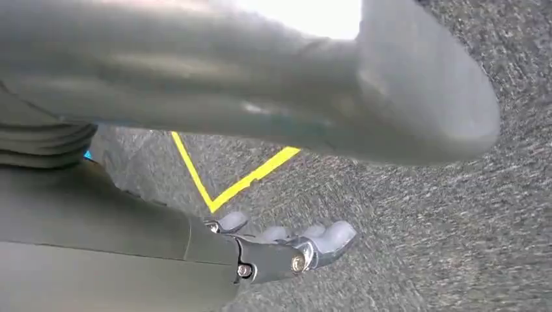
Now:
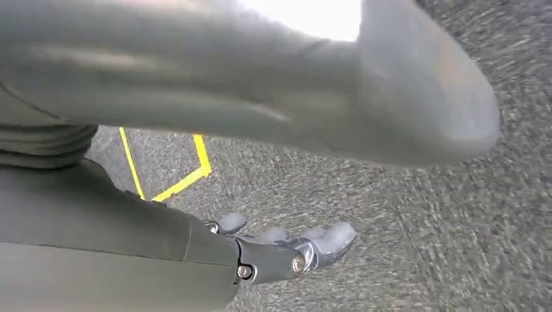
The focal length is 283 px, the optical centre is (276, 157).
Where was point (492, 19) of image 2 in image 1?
out of view
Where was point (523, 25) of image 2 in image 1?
out of view
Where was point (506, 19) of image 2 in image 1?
out of view
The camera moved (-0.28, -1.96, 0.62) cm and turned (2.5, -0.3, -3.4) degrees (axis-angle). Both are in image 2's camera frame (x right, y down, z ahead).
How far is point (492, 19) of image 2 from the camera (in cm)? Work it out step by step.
Match in image 1: out of view, so can't triangulate
Estimated depth ≈ 57.8 cm
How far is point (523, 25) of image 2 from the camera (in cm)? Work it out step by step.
Match in image 1: out of view, so can't triangulate
Estimated depth ≈ 55.1 cm
